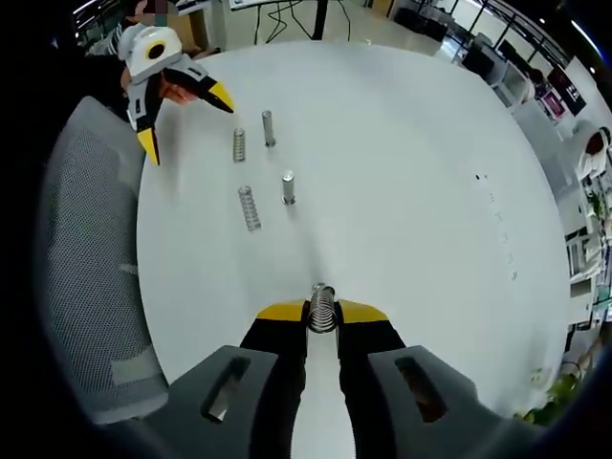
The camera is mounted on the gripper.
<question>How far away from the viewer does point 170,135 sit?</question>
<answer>The camera is 26.9 cm from point 170,135.</answer>
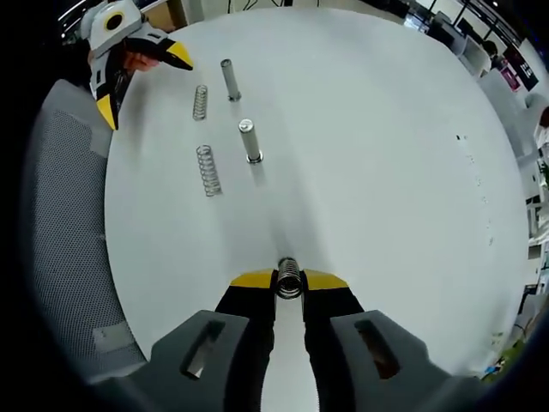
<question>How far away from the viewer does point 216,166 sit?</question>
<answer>The camera is 17.9 cm from point 216,166.</answer>
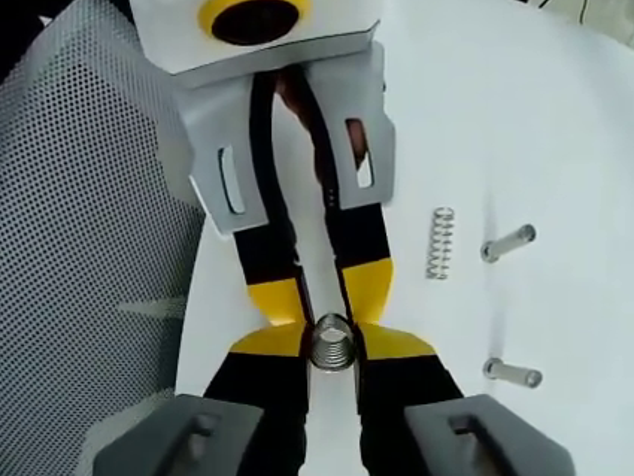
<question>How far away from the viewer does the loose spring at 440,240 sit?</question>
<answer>The camera is 22.9 cm from the loose spring at 440,240.</answer>
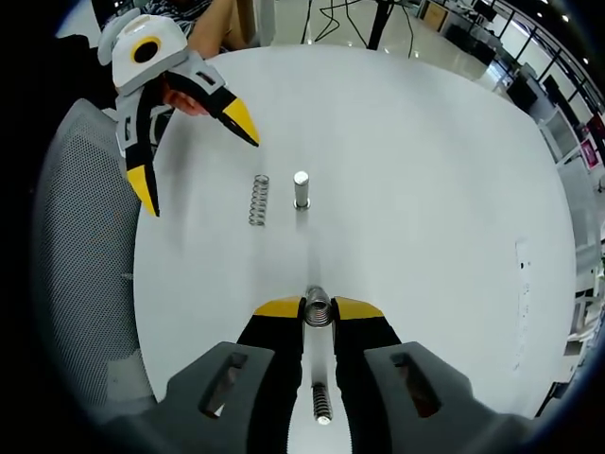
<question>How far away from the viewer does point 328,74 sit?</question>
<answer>The camera is 29.6 cm from point 328,74.</answer>
